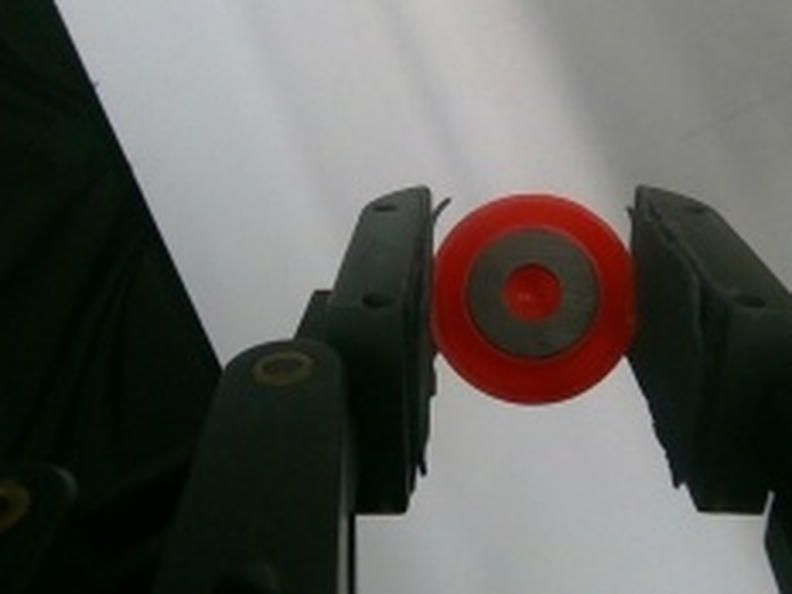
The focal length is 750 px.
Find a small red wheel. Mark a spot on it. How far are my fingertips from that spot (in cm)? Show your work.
Where the fingertips would meet: pixel (532, 275), depth: about 11.2 cm
Small red wheel: pixel (530, 264), depth: about 9.6 cm
Ahead = object depth - fingertip depth = 9.6 - 11.2 = -1.6 cm
Right of the fingertips: about -0.1 cm
Down from the fingertips: about -0.2 cm
Straight-line distance = sqrt(ahead^2 + right^2 + down^2) = sqrt((-1.6)^2 + (-0.1)^2 + (-0.2)^2) = 1.6 cm
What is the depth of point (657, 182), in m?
0.301
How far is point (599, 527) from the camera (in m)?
0.306
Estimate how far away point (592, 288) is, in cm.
9.5
